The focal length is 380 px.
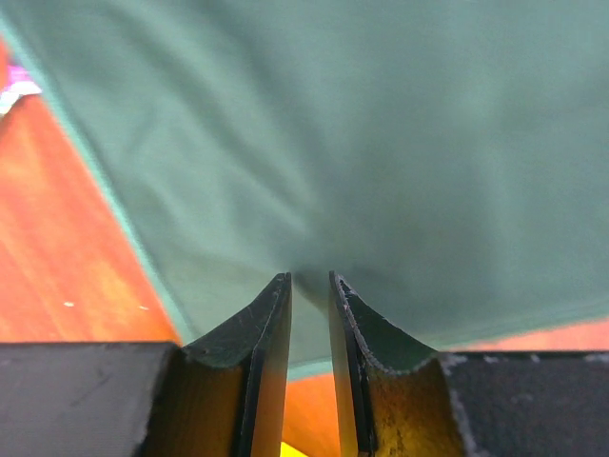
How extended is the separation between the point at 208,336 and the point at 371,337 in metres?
0.036

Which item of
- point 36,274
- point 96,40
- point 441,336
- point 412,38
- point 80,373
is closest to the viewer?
point 80,373

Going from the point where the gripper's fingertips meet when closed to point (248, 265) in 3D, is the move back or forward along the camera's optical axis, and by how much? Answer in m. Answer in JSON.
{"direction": "forward", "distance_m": 0.021}

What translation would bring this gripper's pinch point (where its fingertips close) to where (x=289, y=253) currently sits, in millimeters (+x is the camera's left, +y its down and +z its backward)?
(8, -10, -14)

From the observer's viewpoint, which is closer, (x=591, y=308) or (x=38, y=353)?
(x=38, y=353)

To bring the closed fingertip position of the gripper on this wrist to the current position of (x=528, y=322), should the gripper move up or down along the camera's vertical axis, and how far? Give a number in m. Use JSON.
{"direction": "down", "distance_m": 0.019}

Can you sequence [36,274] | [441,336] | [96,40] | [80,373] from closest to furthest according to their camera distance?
1. [80,373]
2. [96,40]
3. [441,336]
4. [36,274]

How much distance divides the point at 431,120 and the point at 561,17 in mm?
46

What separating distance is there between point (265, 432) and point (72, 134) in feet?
0.500

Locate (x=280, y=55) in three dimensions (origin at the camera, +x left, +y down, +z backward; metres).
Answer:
(0.011, -0.063, -0.131)

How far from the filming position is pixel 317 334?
7.05 inches

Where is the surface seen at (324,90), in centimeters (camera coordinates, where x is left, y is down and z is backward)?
(-0.5, -5.1, -13.3)

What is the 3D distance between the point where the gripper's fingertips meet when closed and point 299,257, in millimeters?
17

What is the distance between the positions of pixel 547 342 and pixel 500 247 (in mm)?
51

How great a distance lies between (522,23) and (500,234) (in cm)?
7.1

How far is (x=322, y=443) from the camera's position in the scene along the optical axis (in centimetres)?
20.8

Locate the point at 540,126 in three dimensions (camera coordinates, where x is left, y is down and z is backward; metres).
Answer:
(-0.077, -0.036, -0.125)

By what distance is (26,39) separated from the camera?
0.146 meters

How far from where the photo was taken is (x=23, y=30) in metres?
0.145

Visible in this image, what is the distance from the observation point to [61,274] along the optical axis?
0.643ft

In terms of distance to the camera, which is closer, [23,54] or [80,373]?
[80,373]

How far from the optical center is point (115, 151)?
0.524 ft

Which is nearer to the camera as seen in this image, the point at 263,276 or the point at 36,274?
the point at 263,276

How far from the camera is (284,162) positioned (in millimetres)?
147

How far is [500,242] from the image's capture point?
0.143 m

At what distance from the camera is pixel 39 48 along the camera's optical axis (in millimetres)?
147

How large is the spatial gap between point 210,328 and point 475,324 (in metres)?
0.126
